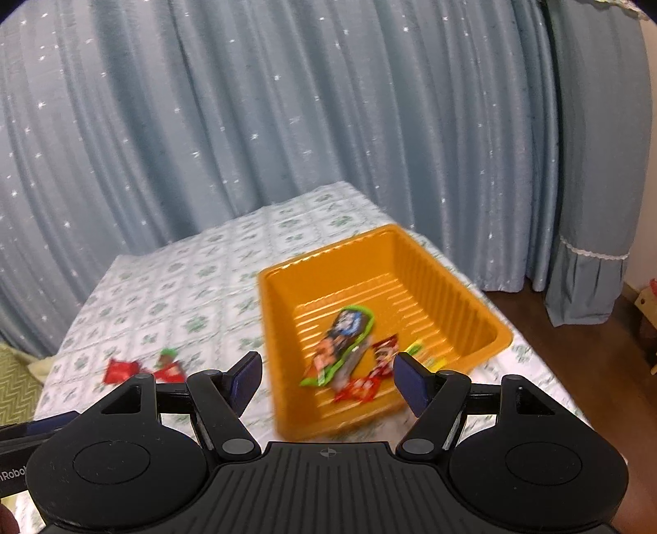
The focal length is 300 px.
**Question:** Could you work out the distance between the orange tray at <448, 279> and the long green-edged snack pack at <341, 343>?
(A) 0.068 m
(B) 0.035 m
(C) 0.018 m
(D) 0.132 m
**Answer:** (D) 0.132 m

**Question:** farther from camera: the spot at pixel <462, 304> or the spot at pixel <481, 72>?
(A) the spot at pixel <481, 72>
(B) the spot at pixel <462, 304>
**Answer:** (A) the spot at pixel <481, 72>

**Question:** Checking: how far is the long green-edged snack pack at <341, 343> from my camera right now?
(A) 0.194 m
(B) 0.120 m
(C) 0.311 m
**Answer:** (C) 0.311 m

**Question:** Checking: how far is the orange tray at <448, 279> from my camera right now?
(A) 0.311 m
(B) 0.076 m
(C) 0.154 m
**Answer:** (A) 0.311 m

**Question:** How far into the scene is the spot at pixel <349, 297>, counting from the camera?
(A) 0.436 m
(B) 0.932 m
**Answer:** (A) 0.436 m

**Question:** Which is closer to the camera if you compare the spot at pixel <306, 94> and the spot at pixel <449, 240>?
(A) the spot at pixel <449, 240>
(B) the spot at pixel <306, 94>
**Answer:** (B) the spot at pixel <306, 94>

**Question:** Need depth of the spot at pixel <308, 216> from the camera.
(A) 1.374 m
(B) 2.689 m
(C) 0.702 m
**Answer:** (C) 0.702 m

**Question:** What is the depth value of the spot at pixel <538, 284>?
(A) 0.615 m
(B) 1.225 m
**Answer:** (B) 1.225 m

